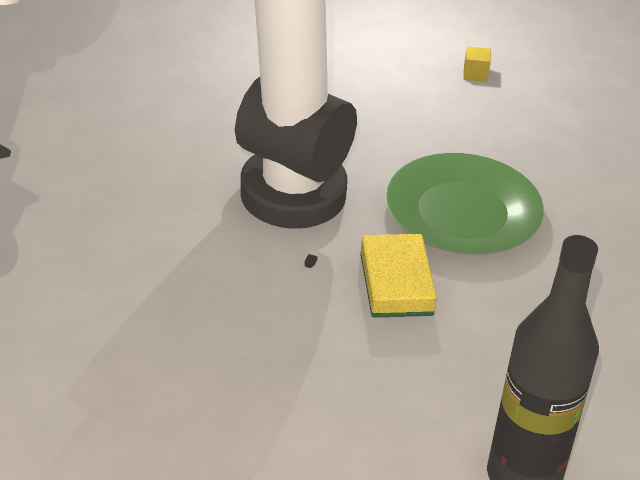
depth order the point at column 290, row 161 vs the cube at column 477, row 64 - farther = the cube at column 477, row 64
depth order the plate at column 464, row 202 vs the bottle at column 548, row 375 - farther = the plate
depth order the point at column 490, row 389 vs the point at column 228, row 106 - farther = the point at column 228, row 106
depth order the sponge at column 397, row 275 vs the point at column 59, row 54 - farther = the point at column 59, row 54
depth at the point at column 339, row 148 = 4.9 feet
lens-to-point at column 13, row 269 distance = 4.7 feet
the point at column 381, row 311 depth value = 4.6 feet
